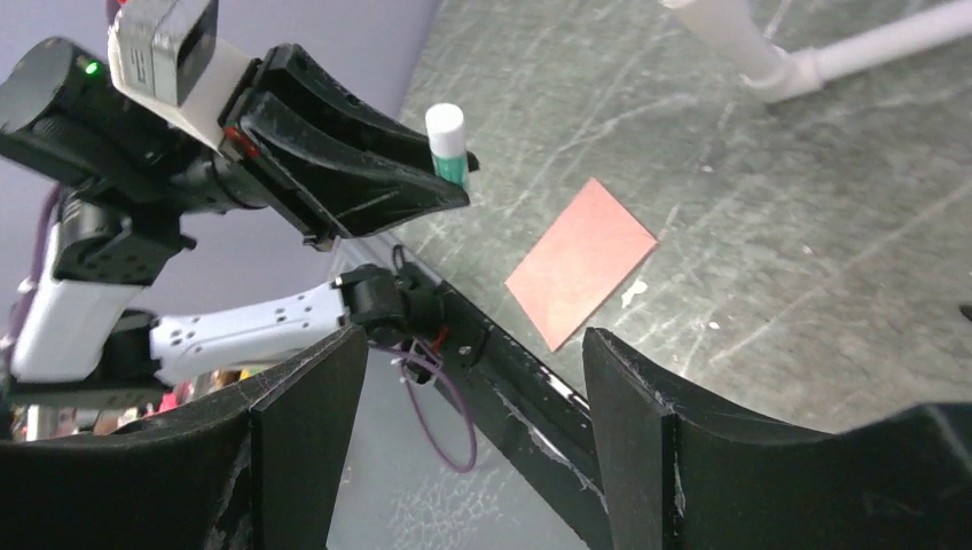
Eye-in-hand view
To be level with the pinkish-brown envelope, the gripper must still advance 11 in.
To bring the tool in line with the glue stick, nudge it left.
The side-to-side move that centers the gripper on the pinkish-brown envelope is 4 in right.
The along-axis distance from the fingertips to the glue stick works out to 6 in.
